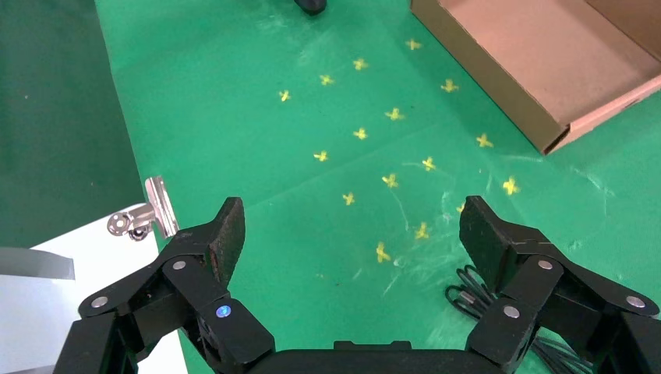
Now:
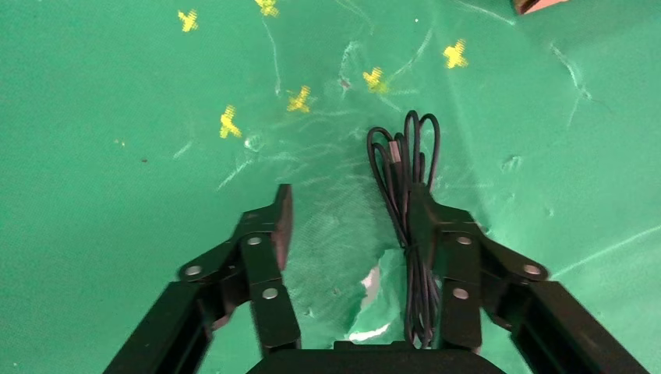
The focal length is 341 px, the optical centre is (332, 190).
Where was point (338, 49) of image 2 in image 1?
[437, 197]
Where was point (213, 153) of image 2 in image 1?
[376, 272]
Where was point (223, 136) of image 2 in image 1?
[380, 261]
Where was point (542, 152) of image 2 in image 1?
[594, 234]
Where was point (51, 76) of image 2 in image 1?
[279, 243]
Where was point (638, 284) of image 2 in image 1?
out of view
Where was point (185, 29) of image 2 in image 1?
[347, 203]
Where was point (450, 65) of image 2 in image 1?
[509, 193]
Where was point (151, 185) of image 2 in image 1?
[342, 299]
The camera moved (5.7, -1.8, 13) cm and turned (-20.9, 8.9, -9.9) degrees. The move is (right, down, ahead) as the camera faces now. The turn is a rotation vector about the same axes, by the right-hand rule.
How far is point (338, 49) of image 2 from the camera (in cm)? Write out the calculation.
Same point in image 1: (437, 197)
Lens distortion: small
Without the rotation = (437, 197) rotated by (20.9, -8.9, 9.9) degrees = (393, 85)
Disparity in x = 393 - 338 = 55 px
Pixels from centre = 393 - 332 = 61 px
Depth = (focal length * move right - pixels from centre * move ahead) / disparity = (341 * 5.7 - 61 * 13) / 55 = (1943.7 - 793) / 55 = 1150.7 / 55 = 20.9 cm
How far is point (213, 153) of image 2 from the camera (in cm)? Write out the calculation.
Same point in image 1: (376, 272)
Lens distortion: small
Without the rotation = (376, 272) rotated by (20.9, -8.9, 9.9) degrees = (318, 148)
Disparity in x = 318 - 213 = 105 px
Pixels from centre = 318 - 332 = -14 px
Depth = (focal length * move right - pixels from centre * move ahead) / disparity = (341 * 5.7 - (-14) * 13) / 105 = (1943.7 - (-182)) / 105 = 2125.7 / 105 = 20.2 cm
